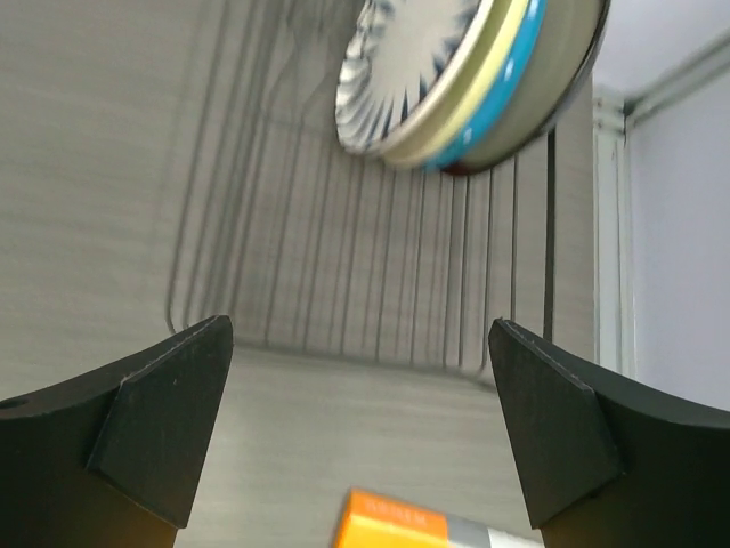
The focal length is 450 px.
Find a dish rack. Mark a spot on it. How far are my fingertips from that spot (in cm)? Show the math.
Where the fingertips would meet: pixel (358, 327), depth ≈ 14.9 cm
Dish rack: pixel (338, 256), depth ≈ 39.4 cm
Ahead = object depth - fingertip depth = 39.4 - 14.9 = 24.5 cm
Right of the fingertips ≈ -2.2 cm
Down from the fingertips ≈ -3.3 cm
Straight-line distance = √(ahead² + right² + down²) = √(24.5² + (-2.2)² + (-3.3)²) = 24.8 cm
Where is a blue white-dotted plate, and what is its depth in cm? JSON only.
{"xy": [408, 46], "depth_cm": 33.7}
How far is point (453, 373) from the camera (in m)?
0.40
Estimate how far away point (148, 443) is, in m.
0.10
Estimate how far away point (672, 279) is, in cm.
49.3
